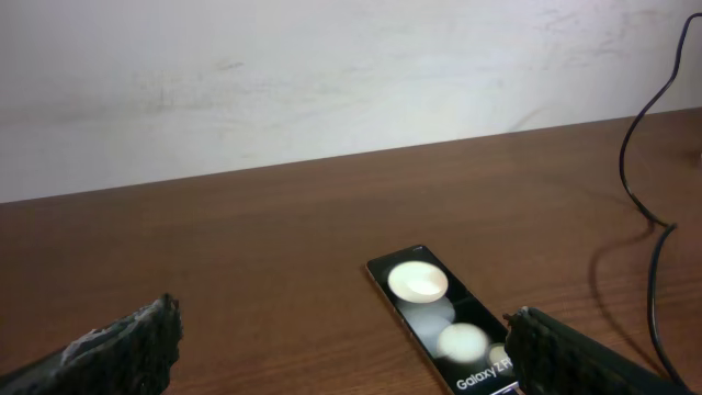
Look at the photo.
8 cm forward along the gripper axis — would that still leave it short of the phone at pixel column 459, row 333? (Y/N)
Y.

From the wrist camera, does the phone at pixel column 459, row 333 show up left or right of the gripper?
right

